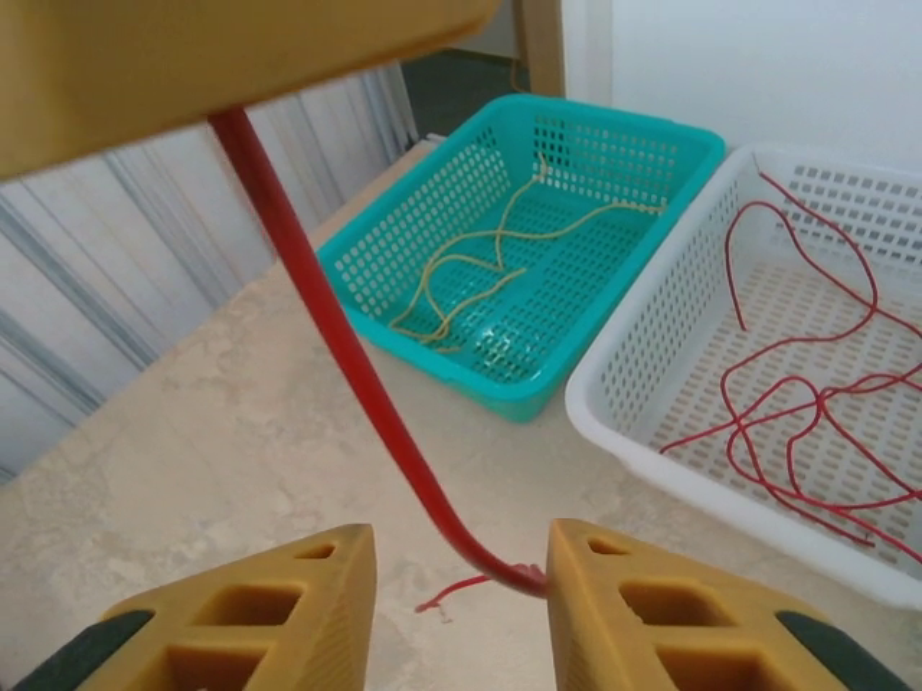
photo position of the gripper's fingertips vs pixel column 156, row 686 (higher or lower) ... higher
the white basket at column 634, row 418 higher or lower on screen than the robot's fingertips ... higher
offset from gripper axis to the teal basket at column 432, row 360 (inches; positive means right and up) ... (-0.9, -5.0)
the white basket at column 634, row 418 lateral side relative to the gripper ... right
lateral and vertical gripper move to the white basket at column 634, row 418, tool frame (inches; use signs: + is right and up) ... (5.3, -7.2)
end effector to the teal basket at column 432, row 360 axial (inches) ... 11.7
